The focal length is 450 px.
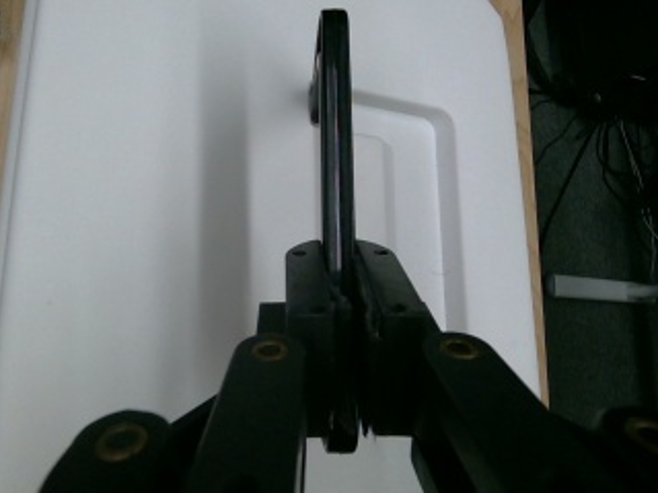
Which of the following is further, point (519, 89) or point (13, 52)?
point (519, 89)

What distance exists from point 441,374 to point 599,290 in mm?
1585

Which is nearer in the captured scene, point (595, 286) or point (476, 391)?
point (476, 391)

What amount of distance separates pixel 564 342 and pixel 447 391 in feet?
4.918

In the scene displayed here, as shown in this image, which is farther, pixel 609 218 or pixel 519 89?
pixel 609 218

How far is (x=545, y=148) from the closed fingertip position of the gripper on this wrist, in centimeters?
149.3

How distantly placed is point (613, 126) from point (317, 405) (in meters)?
1.786

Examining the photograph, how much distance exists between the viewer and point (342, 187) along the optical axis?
0.366 feet

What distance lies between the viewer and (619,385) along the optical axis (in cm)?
147.5

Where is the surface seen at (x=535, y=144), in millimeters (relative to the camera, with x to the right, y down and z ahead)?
(625, -310, 1402)

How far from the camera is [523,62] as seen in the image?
0.457 m

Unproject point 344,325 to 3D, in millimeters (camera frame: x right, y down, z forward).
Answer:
(3, 16, 90)

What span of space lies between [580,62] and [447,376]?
1.642 metres

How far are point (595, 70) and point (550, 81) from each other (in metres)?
0.119

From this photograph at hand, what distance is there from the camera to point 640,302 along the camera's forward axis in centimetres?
152.8

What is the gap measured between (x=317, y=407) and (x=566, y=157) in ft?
5.233

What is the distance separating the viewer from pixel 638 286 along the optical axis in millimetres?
1464

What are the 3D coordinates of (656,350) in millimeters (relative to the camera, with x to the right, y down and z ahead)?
(1100, 350, 1578)

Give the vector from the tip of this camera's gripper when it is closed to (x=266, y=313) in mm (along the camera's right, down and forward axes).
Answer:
(-14, 7, -20)

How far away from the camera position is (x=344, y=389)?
89 millimetres

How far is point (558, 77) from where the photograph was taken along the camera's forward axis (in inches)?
57.11

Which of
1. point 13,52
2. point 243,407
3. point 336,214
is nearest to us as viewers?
point 243,407

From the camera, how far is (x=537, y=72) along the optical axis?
55.93 inches

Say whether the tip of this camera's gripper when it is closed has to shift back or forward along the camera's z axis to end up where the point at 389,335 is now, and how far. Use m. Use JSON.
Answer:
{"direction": "back", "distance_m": 0.033}

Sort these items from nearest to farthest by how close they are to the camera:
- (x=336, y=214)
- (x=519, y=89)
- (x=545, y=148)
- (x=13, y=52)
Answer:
(x=336, y=214)
(x=13, y=52)
(x=519, y=89)
(x=545, y=148)

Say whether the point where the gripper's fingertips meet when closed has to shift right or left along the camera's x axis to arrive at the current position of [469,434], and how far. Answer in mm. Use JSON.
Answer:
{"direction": "right", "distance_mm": 17}

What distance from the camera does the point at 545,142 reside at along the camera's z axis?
1.418 metres
